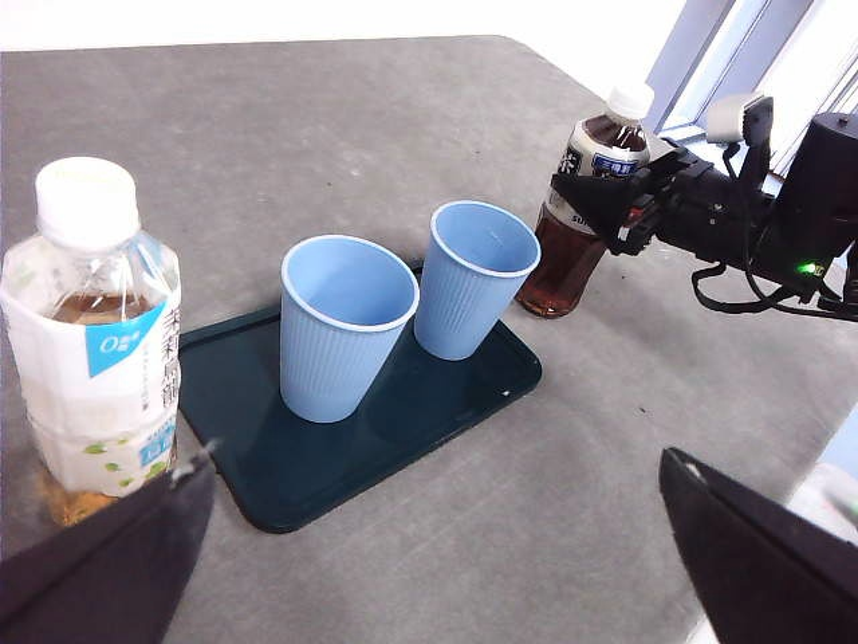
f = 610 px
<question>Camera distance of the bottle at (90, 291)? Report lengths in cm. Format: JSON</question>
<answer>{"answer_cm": 21.9}</answer>
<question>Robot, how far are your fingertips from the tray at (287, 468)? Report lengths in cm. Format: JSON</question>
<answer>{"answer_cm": 29.1}</answer>
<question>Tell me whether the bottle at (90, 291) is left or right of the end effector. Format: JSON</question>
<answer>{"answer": "left"}</answer>
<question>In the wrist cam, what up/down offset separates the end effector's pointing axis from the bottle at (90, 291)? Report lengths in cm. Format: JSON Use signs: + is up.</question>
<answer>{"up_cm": 0.5}</answer>
